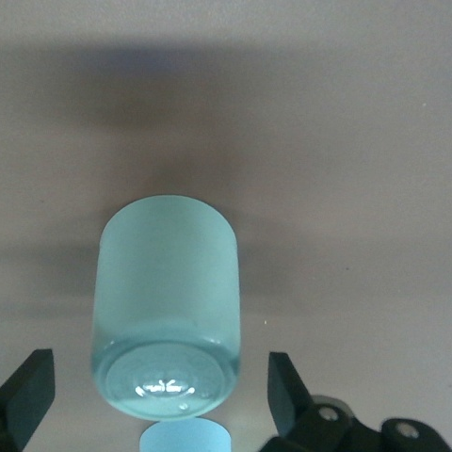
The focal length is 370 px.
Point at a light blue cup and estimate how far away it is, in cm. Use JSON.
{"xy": [166, 341], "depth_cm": 12.3}
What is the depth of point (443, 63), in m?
0.16
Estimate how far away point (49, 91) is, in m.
0.16
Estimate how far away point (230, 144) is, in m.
0.17
